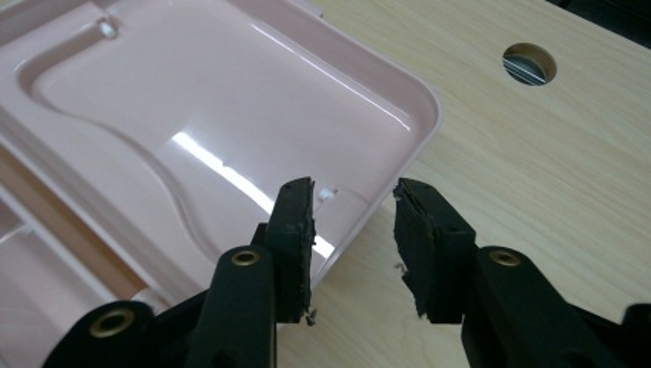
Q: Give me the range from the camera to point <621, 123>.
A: 28.8 cm
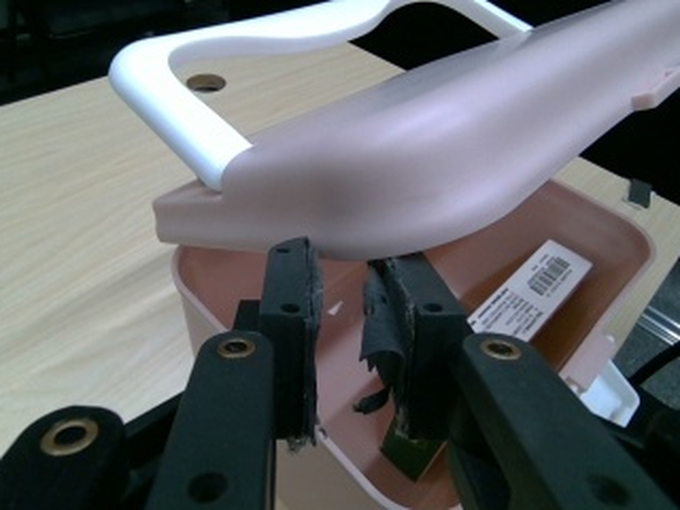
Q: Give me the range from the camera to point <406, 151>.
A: 8.1 cm
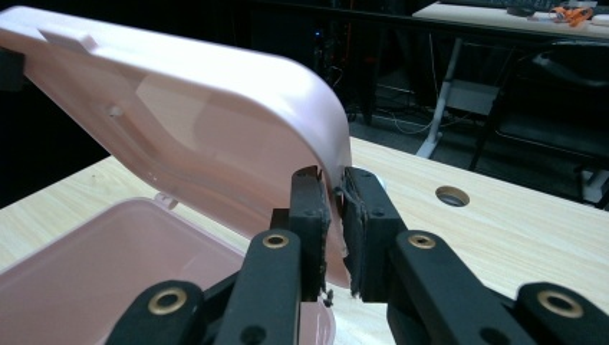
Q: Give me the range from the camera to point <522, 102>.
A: 114.8 cm
